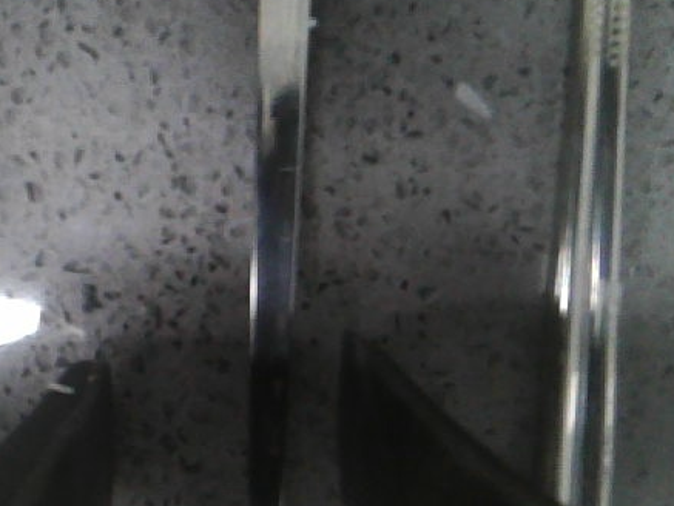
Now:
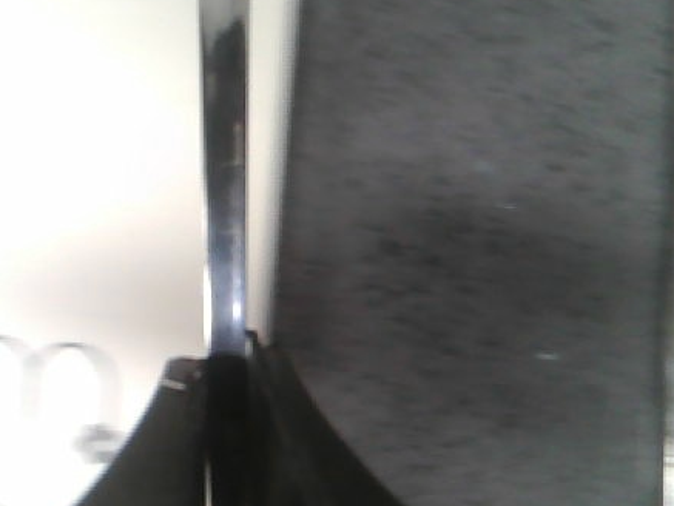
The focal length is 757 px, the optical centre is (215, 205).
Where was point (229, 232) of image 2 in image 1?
moved
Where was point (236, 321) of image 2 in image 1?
moved
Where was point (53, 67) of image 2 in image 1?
out of view
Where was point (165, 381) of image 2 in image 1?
on the gripper
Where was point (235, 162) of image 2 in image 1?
moved
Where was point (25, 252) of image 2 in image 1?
out of view
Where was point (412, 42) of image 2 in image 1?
out of view
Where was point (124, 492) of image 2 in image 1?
on the gripper
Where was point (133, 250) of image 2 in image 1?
out of view
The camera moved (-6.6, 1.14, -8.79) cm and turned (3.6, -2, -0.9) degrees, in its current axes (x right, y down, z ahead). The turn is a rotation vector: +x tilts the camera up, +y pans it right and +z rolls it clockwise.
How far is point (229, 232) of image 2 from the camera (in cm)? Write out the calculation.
Same point in image 1: it moved, so can't triangulate
Depth ≈ 11.9 cm
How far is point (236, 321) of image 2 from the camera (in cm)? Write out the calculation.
Same point in image 1: it moved, so can't triangulate
Depth ≈ 12.0 cm
